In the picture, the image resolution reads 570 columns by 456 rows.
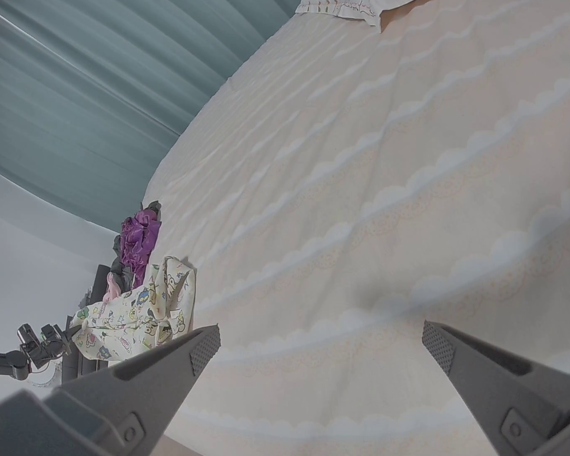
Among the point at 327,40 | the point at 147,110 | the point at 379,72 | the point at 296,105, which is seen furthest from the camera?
the point at 147,110

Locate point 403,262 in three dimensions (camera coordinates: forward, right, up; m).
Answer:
(0.134, 0.081, -0.024)

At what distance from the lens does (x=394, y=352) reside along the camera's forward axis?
0.382 feet

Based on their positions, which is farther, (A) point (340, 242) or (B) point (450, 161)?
(A) point (340, 242)

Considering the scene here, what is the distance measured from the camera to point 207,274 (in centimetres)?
32.8

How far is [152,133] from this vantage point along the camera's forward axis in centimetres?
149.0

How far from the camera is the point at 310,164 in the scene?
0.244 meters

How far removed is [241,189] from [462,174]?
11.66 inches

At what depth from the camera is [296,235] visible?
0.723 feet

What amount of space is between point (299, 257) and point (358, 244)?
6.3 cm

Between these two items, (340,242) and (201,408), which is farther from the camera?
(201,408)

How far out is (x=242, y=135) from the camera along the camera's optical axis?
1.458 ft

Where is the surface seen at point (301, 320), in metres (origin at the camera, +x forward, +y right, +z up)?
(0.178, 0.013, -0.080)

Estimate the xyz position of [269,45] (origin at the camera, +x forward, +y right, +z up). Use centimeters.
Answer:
(77.4, -9.6, 80.4)

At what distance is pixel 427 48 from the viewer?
6.90 inches

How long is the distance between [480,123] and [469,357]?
171mm

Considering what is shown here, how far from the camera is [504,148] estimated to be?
0.325 feet

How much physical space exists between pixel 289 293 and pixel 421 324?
120 millimetres

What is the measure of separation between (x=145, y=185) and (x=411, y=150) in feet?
7.476

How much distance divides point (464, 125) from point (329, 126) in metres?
0.155

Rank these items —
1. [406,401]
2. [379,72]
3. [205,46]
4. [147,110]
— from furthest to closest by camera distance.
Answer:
[147,110] > [205,46] > [379,72] > [406,401]

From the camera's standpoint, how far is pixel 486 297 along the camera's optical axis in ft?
0.287

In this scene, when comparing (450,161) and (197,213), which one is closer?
(450,161)
